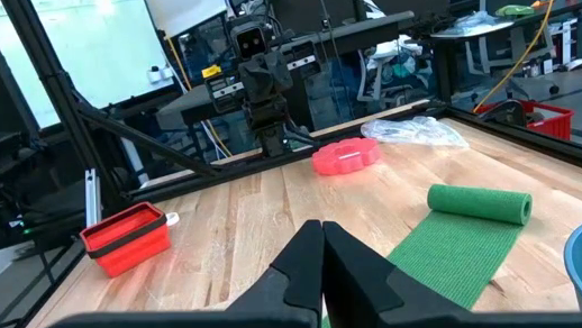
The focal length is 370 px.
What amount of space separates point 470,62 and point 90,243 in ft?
11.31

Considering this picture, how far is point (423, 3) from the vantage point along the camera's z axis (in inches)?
126.55

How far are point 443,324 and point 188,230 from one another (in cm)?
58.9

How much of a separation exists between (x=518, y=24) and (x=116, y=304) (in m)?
2.43

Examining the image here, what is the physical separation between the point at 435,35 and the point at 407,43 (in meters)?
0.57

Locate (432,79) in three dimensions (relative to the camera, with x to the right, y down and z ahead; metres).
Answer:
(1.242, -0.746, 3.225)

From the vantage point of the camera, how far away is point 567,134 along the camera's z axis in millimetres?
2226

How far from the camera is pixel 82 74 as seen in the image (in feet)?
8.94

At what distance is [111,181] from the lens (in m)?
0.75

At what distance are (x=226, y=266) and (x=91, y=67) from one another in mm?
2871

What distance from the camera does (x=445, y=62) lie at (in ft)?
8.16

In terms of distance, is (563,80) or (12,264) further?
(563,80)

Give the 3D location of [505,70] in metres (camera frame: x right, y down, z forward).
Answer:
(1.878, -0.822, 3.204)

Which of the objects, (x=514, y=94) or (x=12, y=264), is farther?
(x=514, y=94)

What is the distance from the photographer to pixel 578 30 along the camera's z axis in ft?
12.21

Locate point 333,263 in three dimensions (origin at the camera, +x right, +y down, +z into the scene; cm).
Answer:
(1.0, 2.3, 8.3)

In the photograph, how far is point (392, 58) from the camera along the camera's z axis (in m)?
3.09

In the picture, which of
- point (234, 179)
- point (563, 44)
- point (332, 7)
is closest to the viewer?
point (234, 179)

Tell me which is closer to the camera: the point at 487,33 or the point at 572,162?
the point at 572,162

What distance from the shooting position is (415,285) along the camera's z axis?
0.216 ft

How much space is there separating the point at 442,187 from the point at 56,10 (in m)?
3.08

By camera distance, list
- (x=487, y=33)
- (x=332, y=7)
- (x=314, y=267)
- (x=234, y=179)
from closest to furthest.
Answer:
(x=314, y=267)
(x=234, y=179)
(x=332, y=7)
(x=487, y=33)

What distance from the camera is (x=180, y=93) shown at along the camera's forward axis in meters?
3.37
